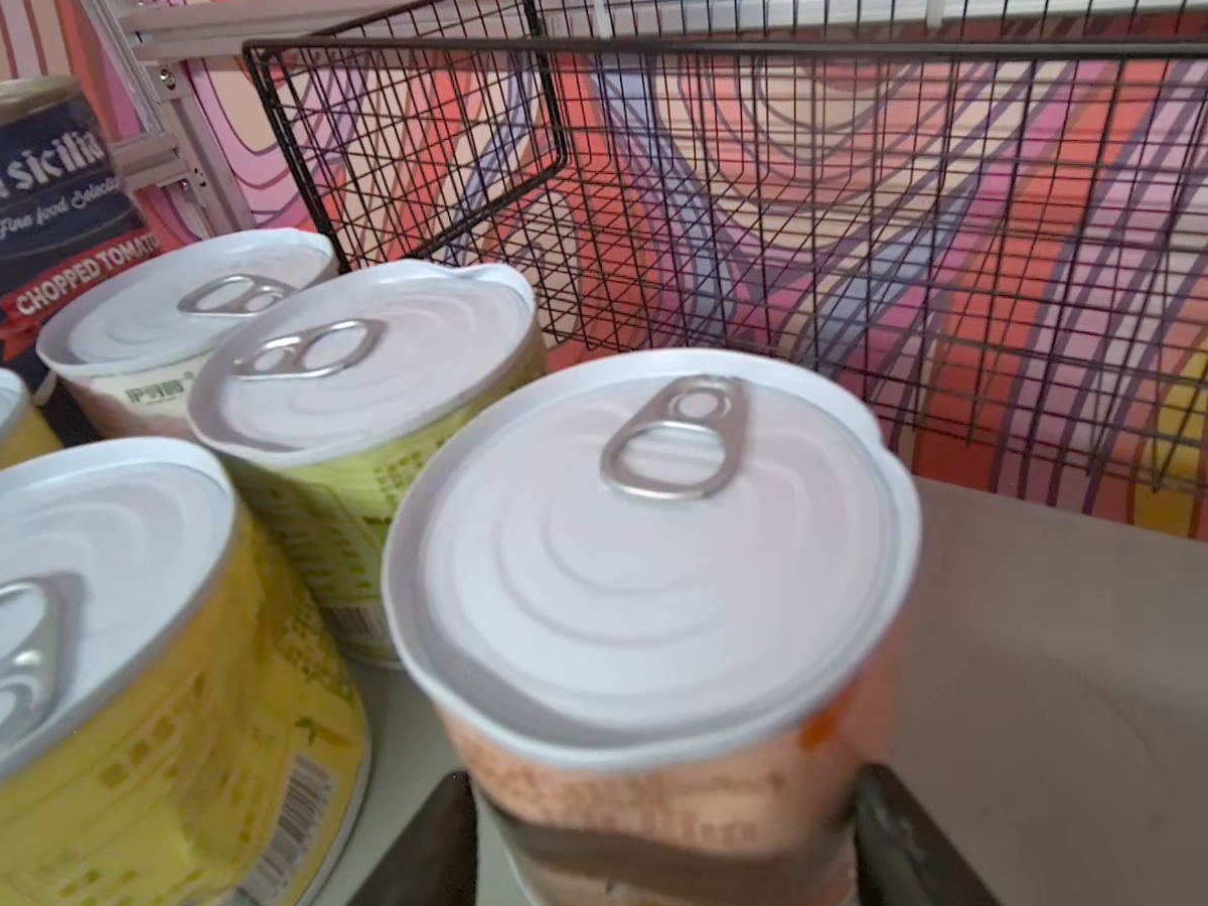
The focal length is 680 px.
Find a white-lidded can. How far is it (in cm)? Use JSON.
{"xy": [133, 337], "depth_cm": 17.5}
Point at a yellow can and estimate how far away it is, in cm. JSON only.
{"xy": [45, 819], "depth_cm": 8.4}
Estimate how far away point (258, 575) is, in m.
0.118
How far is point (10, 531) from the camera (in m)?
0.118
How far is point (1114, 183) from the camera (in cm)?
28.6
